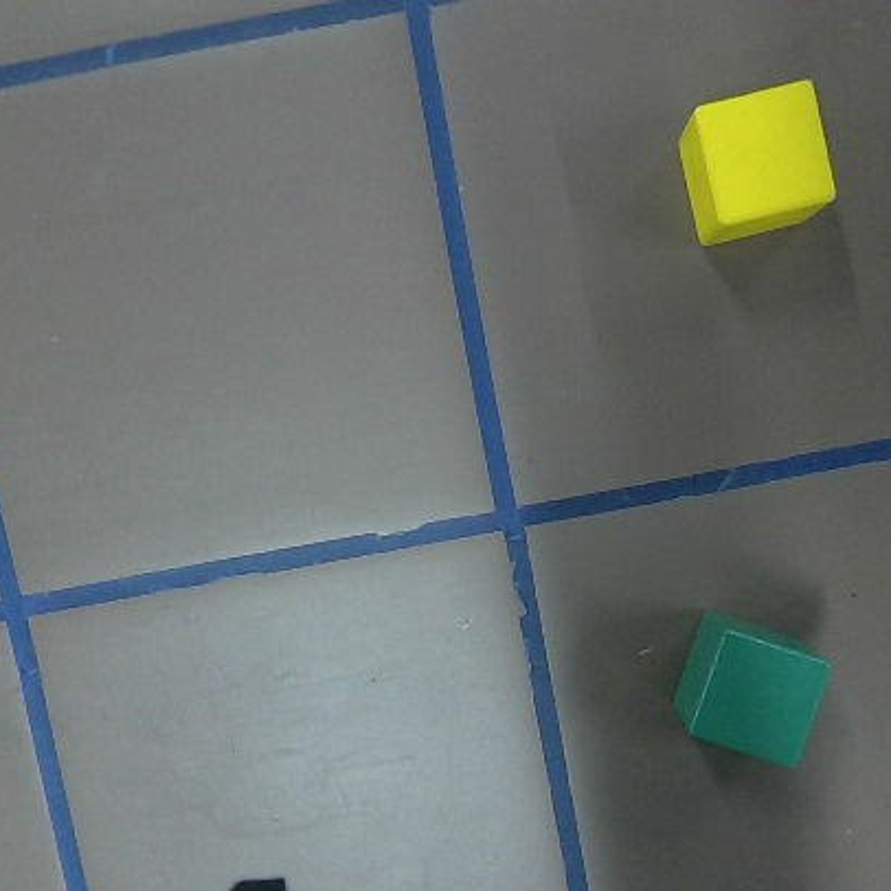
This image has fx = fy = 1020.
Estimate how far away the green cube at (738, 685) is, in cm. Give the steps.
True size ~ 6.0 cm
Edges: (685, 668), (816, 712)
Size in the image = sqrt((816 - 685)**2 + (712 - 668)**2) = 138 px
Depth = focal length * true size / size in the image = 1020 * 6.0 / 138 = 44.3 cm
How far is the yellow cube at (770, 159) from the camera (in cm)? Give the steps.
True size ~ 5.9 cm
Edges: (686, 180), (827, 145)
Size in the image = sqrt((827 - 686)**2 + (180 - 145)**2) = 145 px
Depth = focal length * true size / size in the image = 1020 * 5.9 / 145 = 41.5 cm
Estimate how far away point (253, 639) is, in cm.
48.4
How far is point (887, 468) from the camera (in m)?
0.47
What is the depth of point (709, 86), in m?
0.46
